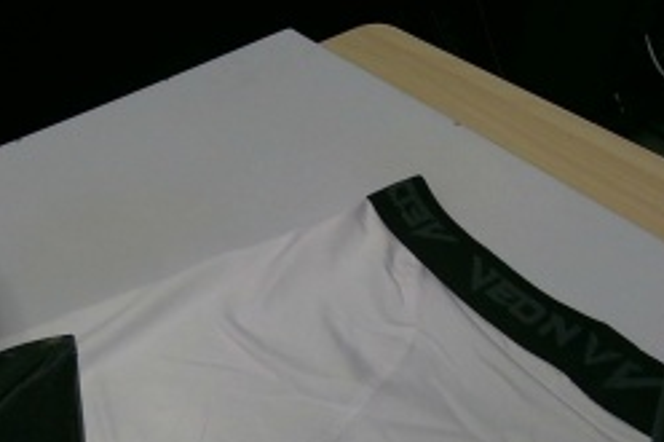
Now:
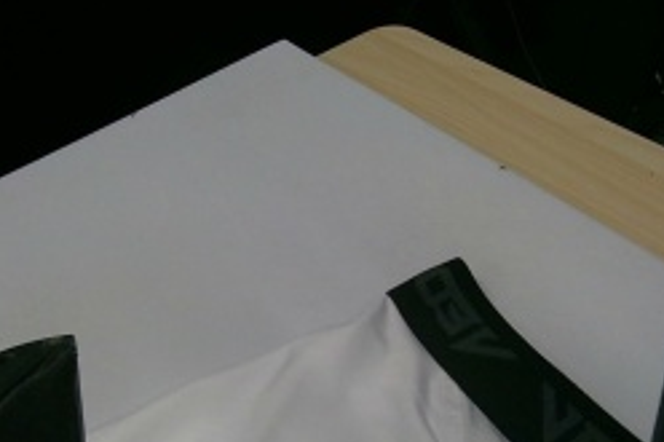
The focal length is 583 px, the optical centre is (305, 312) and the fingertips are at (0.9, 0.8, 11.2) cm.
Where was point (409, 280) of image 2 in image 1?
[382, 189]
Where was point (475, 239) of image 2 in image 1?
[433, 168]
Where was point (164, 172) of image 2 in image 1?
[190, 123]
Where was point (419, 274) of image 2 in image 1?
[390, 185]
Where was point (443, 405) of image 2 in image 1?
[404, 266]
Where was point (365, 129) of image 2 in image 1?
[354, 95]
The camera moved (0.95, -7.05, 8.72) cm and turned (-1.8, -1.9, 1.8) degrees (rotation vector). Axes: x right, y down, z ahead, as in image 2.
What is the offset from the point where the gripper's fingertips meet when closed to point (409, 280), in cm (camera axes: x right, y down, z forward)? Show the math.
In image 1: (382, 189)
Lens distortion: small
Without the rotation = (382, 189) rotated by (1.8, 1.9, -1.8) degrees = (398, 166)
Disparity in y = 166 - 280 = -114 px
Pixels from centre = 166 - 312 = -146 px
Depth = (focal length × move down - pixels from centre × move ahead) / disparity = (583 × (-7.05) - (-146) × 8.72) / (-114) = (-4110.15 - (-1273.12)) / (-114) = -2837.03 / (-114) = 24.9 cm
Right of the camera = (x - centre x) × depth / focal length = (409 - 305) × 24.9 / 583 = 4.4 cm
Down from the camera = (y - centre y) × depth / focal length = (280 - 312) × 24.9 / 583 = -1.4 cm
From the fingertips = (right, down, depth) - fingertips = (4.4, -1.4, 24.9) - (0.9, 0.8, 11.2) = (3.5, -2.2, 13.7) cm
Between the fingers? no
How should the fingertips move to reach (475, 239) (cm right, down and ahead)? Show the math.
In image 1: (433, 168)
Lens distortion: small
Without the rotation = (433, 168) rotated by (1.8, 1.9, -1.8) degrees = (450, 143)
Disparity in y = 143 - 239 = -96 px
Pixels from centre = 143 - 312 = -169 px
Depth = (focal length × move down - pixels from centre × move ahead) / disparity = (583 × (-7.05) - (-169) × 8.72) / (-96) = (-4110.15 - (-1473.68)) / (-96) = -2636.47 / (-96) = 27.5 cm
Right of the camera = (x - centre x) × depth / focal length = (475 - 305) × 27.5 / 583 = 8.0 cm
Down from the camera = (y - centre y) × depth / focal length = (239 - 312) × 27.5 / 583 = -3.4 cm
From the fingertips = (right, down, depth) - fingertips = (8.0, -3.4, 27.5) - (0.9, 0.8, 11.2) = (7.1, -4.2, 16.3) cm
Between the fingers? no
